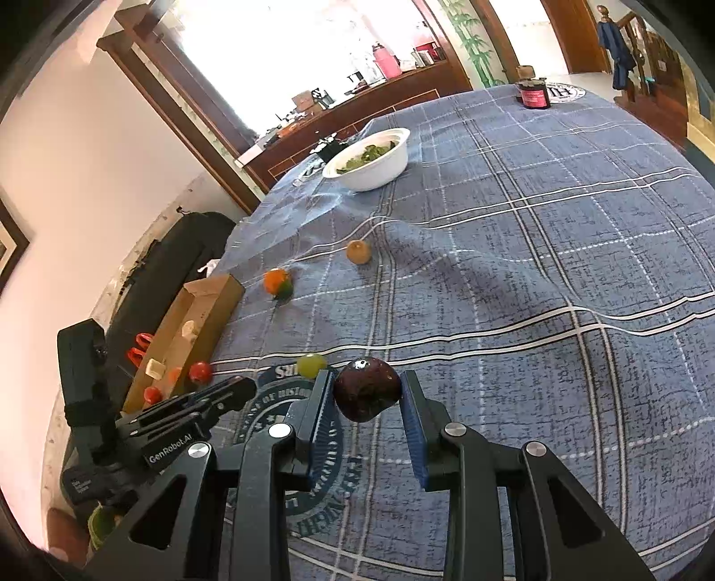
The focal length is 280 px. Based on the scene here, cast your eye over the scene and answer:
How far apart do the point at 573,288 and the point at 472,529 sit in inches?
7.15

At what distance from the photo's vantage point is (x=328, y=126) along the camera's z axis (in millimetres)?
1065

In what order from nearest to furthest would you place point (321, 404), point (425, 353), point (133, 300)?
point (321, 404) → point (425, 353) → point (133, 300)

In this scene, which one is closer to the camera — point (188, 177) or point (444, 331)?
point (444, 331)

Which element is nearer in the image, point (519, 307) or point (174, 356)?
point (519, 307)

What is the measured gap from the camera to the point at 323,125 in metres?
1.06

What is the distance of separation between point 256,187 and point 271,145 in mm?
523

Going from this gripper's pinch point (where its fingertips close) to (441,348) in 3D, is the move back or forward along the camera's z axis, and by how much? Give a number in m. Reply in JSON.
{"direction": "forward", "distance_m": 0.057}

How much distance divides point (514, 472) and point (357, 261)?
25.1 centimetres

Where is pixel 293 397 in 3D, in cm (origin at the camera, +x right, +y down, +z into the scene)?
(-6.3, 7.9, 22.8)

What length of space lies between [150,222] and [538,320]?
1.84 m

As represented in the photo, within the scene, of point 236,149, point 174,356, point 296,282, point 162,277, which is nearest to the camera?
point 296,282

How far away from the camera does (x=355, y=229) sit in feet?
1.03

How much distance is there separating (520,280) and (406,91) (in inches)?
45.22

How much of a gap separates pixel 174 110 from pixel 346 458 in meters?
1.99

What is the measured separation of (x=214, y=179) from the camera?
1625mm

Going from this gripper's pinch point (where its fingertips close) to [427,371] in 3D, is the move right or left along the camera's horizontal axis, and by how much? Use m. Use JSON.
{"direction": "right", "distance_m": 0.042}

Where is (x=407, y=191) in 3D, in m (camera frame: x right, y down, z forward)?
(0.057, -0.155, 0.343)

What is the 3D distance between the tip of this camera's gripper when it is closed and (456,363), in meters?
0.07

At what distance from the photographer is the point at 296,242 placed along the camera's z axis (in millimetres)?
402

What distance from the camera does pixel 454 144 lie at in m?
0.37

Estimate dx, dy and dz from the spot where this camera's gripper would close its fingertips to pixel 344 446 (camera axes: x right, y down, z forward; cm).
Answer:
(-1.5, 6.1, 4.7)

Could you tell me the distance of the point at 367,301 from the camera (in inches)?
9.99

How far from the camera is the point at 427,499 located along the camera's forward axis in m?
0.13

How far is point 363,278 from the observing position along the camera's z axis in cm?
27.7

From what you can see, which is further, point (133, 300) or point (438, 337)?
point (133, 300)

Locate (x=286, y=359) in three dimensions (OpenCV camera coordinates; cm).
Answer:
(-7.7, 5.1, 25.9)
